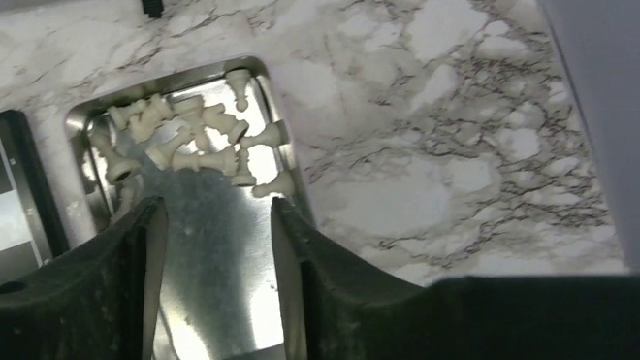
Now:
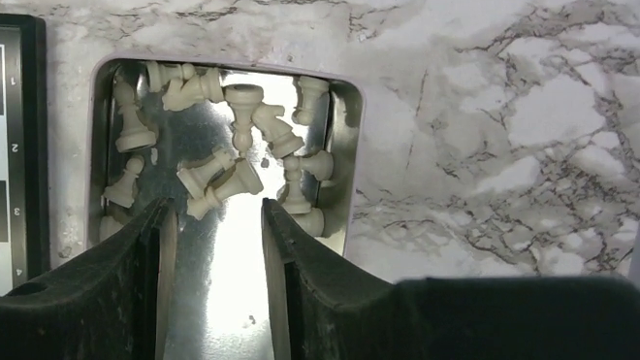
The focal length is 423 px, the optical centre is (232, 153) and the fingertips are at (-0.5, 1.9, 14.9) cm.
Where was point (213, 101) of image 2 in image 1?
[167, 119]
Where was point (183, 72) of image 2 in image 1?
[137, 107]
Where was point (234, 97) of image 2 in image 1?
[179, 108]
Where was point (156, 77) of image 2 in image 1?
[118, 117]
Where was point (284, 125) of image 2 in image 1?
[228, 116]
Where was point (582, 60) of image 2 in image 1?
out of view
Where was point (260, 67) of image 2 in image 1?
[190, 78]
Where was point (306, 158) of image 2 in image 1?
[259, 135]
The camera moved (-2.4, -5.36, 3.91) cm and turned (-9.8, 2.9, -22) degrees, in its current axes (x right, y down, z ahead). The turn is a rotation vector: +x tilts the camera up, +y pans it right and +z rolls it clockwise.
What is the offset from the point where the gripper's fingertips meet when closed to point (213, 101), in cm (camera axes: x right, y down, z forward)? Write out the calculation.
Same point in image 1: (167, 119)
Lens distortion: small
Without the rotation = (167, 119) rotated by (9.8, -2.9, 22) degrees = (175, 18)
Shift in y = 18 − 101 = -83 px
Pixels from centre = 18 − 153 = -135 px
Depth = (focal length × move down − pixels from centre × move ahead) ÷ shift = (423 × (-5.36) − (-135) × 3.91) ÷ (-83) = (-2267.28 − (-527.85)) ÷ (-83) = -1739.43 ÷ (-83) = 21.0 cm
Right of the camera = (x − centre x) × depth ÷ focal length = (213 − 232) × 21.0 ÷ 423 = -0.9 cm
Down from the camera = (y − centre y) × depth ÷ focal length = (101 − 153) × 21.0 ÷ 423 = -2.6 cm
Offset = (right, down, depth) − fingertips = (-0.9, -2.6, 21.0) − (-0.5, 1.9, 14.9) = (-0.4, -4.5, 6.1) cm
Between the fingers? no
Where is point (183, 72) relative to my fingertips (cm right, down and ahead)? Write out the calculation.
Same point in image 1: (137, 107)
Lens distortion: small
Without the rotation = (137, 107) rotated by (9.8, -2.9, 22) degrees = (150, -6)
Shift in y = -6 − 72 = -78 px
Pixels from centre = -6 − 153 = -159 px
Depth = (focal length × move down − pixels from centre × move ahead) ÷ shift = (423 × (-5.36) − (-159) × 3.91) ÷ (-78) = (-2267.28 − (-621.69)) ÷ (-78) = -1645.59 ÷ (-78) = 21.1 cm
Right of the camera = (x − centre x) × depth ÷ focal length = (183 − 232) × 21.1 ÷ 423 = -2.4 cm
Down from the camera = (y − centre y) × depth ÷ focal length = (72 − 153) × 21.1 ÷ 423 = -4.0 cm
Offset = (right, down, depth) − fingertips = (-2.4, -4.0, 21.1) − (-0.5, 1.9, 14.9) = (-1.9, -5.9, 6.2) cm
Between the fingers? no
